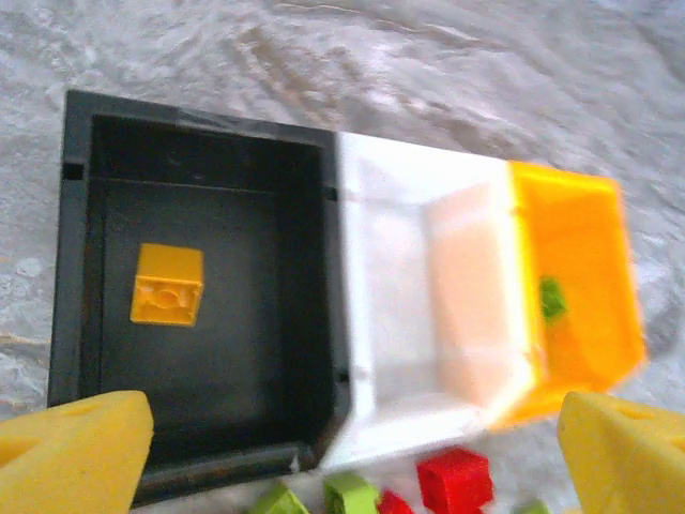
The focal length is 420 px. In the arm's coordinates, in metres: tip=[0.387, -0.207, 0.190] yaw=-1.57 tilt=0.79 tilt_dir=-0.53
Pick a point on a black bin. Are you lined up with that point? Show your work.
Black bin: pixel (215, 140)
Going straight down, the gripper lands at: (218, 374)
Offset right in the picture ≈ -0.020 m
Offset up in the picture ≈ 0.111 m
Picture right, in the arm's axes = (cos(yaw), sin(yaw)) = (cos(-1.57), sin(-1.57)) = (0.001, -1.000)
Picture up, in the arm's axes = (-sin(yaw), cos(yaw)) = (1.000, 0.001)
Move = offset right × picture right + offset up × picture up = -0.020 × (0.001, -1.000) + 0.111 × (1.000, 0.001) = (0.111, 0.020) m
Goal = tip + move = (0.387, -0.207) + (0.111, 0.020) = (0.498, -0.187) m
Length of the move = √(0.111² + 0.020²) = 0.113 m
Lined up (within 0.02 m)? 0.113 ≥ 0.02, so no
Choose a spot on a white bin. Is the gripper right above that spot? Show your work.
White bin: pixel (391, 246)
Going straight down, the gripper lands at: (218, 374)
Offset right in the picture ≈ 0.119 m
Offset up in the picture ≈ 0.089 m
Picture right, in the arm's axes = (cos(yaw), sin(yaw)) = (cos(-1.57), sin(-1.57)) = (0.001, -1.000)
Picture up, in the arm's axes = (-sin(yaw), cos(yaw)) = (1.000, 0.001)
Move = offset right × picture right + offset up × picture up = 0.119 × (0.001, -1.000) + 0.089 × (1.000, 0.001) = (0.089, -0.119) m
Goal = tip + move = (0.387, -0.207) + (0.089, -0.119) = (0.476, -0.326) m
Length of the move = √(0.089² + (-0.119)²) = 0.149 m
Lined up (within 0.02 m)? 0.149 ≥ 0.02, so no
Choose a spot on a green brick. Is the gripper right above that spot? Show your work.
Green brick: pixel (551, 299)
Going straight down, the gripper lands at: (218, 374)
Offset right in the picture ≈ 0.262 m
Offset up in the picture ≈ 0.054 m
Picture right, in the arm's axes = (cos(yaw), sin(yaw)) = (cos(-1.57), sin(-1.57)) = (0.001, -1.000)
Picture up, in the arm's axes = (-sin(yaw), cos(yaw)) = (1.000, 0.001)
Move = offset right × picture right + offset up × picture up = 0.262 × (0.001, -1.000) + 0.054 × (1.000, 0.001) = (0.054, -0.262) m
Goal = tip + move = (0.387, -0.207) + (0.054, -0.262) = (0.441, -0.469) m
Length of the move = √(0.054² + (-0.262)²) = 0.268 m
Lined up (within 0.02 m)? 0.268 ≥ 0.02, so no
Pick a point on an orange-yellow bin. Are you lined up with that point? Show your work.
Orange-yellow bin: pixel (578, 214)
Going straight down, the gripper lands at: (218, 374)
Offset right in the picture ≈ 0.279 m
Offset up in the picture ≈ 0.124 m
Picture right, in the arm's axes = (cos(yaw), sin(yaw)) = (cos(-1.57), sin(-1.57)) = (0.001, -1.000)
Picture up, in the arm's axes = (-sin(yaw), cos(yaw)) = (1.000, 0.001)
Move = offset right × picture right + offset up × picture up = 0.279 × (0.001, -1.000) + 0.124 × (1.000, 0.001) = (0.124, -0.279) m
Goal = tip + move = (0.387, -0.207) + (0.124, -0.279) = (0.511, -0.486) m
Length of the move = √(0.124² + (-0.279)²) = 0.305 m
Lined up (within 0.02 m)? 0.305 ≥ 0.02, so no
